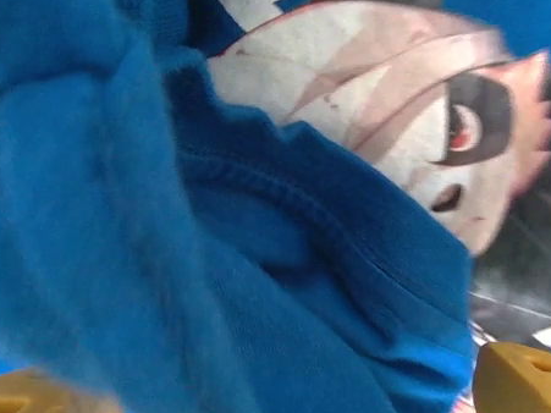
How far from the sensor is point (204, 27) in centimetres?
9.6

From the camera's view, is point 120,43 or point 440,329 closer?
point 120,43

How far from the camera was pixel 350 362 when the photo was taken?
0.280 ft

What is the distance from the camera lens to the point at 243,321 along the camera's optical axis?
0.255 feet

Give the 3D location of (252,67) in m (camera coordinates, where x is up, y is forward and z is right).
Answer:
(0.028, 0.098, -0.005)

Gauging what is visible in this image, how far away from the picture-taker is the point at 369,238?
9.7cm

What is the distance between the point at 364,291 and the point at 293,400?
1.11 inches

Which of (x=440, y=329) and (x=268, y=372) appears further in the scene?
(x=440, y=329)

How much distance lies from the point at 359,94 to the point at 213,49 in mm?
32

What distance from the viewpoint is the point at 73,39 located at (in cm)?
6.9

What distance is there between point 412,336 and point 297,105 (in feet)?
0.17

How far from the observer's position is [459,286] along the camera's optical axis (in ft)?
0.33

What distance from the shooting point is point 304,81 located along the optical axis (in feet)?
0.33

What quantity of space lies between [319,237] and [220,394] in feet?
0.12

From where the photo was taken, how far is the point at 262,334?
3.10 inches

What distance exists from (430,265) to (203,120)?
54mm

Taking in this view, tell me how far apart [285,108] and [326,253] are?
3.1cm

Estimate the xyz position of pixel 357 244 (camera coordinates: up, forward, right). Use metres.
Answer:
(-0.008, 0.096, 0.016)

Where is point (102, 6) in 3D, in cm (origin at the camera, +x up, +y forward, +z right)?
(2.9, 6.9, -2.5)

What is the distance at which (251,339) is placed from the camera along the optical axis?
0.255 ft
